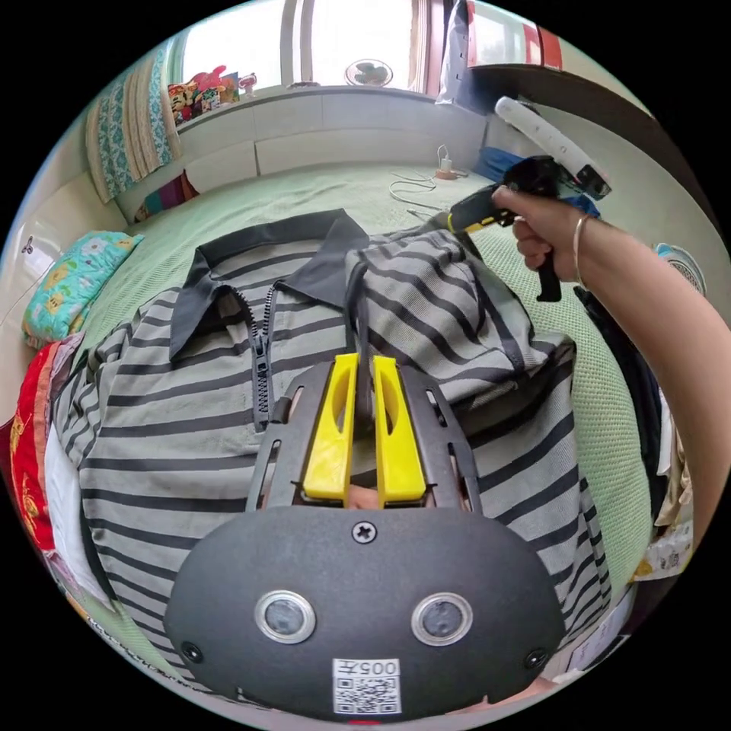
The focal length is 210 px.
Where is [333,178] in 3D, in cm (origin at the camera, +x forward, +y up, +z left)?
(63.2, 74.5, 13.2)

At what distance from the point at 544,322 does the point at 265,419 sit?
0.36 meters

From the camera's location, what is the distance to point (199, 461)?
5.83 inches

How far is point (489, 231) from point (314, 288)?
0.43m

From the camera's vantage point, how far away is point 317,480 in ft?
0.21

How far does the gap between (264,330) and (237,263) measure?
14.4cm

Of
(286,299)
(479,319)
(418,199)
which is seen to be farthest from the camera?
(418,199)

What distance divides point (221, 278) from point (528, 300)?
0.45 metres

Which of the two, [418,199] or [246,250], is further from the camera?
[418,199]

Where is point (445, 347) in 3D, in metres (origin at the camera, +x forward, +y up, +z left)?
(0.183, 0.020, -0.069)

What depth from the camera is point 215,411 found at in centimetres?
17.0

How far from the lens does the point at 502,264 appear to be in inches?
12.13

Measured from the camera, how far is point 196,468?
14.4cm

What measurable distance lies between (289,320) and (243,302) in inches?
2.34

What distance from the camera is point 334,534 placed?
0.04m

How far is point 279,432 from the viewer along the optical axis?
77mm

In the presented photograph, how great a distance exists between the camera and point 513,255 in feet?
1.08

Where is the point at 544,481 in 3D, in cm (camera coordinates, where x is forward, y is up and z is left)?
(13.7, -9.9, -15.7)

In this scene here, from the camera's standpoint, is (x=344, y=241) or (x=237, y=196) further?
(x=237, y=196)

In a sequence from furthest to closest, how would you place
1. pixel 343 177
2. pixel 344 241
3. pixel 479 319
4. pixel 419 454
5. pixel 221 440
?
pixel 343 177
pixel 344 241
pixel 479 319
pixel 221 440
pixel 419 454

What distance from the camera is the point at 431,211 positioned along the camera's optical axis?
1.453ft

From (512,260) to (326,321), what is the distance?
366 millimetres

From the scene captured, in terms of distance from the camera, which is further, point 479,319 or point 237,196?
point 237,196
